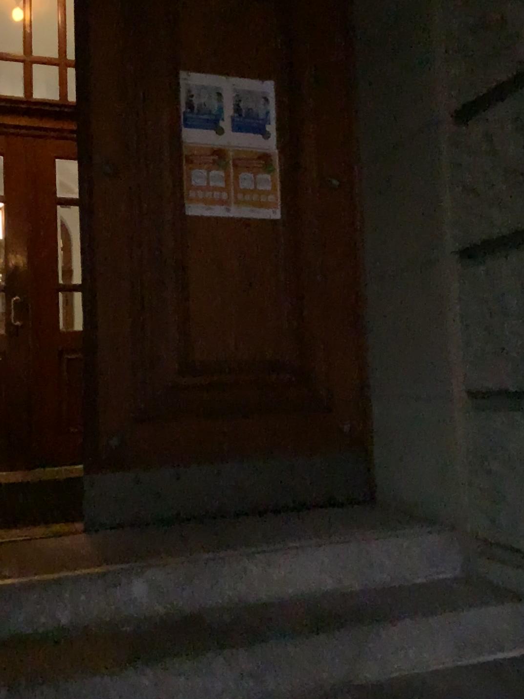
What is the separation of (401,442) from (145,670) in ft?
4.77

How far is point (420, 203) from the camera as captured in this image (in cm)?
298

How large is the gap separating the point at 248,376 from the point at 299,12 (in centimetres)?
164

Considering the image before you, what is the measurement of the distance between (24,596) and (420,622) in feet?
3.82

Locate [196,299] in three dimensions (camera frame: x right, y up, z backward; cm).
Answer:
(-27, 21, -318)

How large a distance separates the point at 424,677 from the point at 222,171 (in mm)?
2053

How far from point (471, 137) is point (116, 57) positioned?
1.47 m

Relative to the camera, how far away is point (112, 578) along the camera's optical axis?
93.0 inches

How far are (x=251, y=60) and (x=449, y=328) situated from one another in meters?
1.47

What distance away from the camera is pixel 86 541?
2.69 meters

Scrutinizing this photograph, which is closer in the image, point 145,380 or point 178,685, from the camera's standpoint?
point 178,685

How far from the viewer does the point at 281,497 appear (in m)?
3.19

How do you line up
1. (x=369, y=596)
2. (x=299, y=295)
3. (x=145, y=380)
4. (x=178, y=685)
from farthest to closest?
(x=299, y=295) > (x=145, y=380) > (x=369, y=596) > (x=178, y=685)

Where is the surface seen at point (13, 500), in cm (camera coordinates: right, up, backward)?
(-129, -78, -407)

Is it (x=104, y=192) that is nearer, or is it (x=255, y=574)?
(x=255, y=574)

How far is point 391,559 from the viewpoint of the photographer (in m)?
2.61

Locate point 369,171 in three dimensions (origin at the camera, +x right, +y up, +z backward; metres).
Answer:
(0.45, 0.75, -3.24)

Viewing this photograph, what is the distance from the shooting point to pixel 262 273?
328cm

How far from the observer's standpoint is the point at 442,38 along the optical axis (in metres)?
2.83

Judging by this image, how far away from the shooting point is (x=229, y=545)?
2.59m

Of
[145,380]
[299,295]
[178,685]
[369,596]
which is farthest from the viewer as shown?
[299,295]

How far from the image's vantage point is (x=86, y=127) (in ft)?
10.2
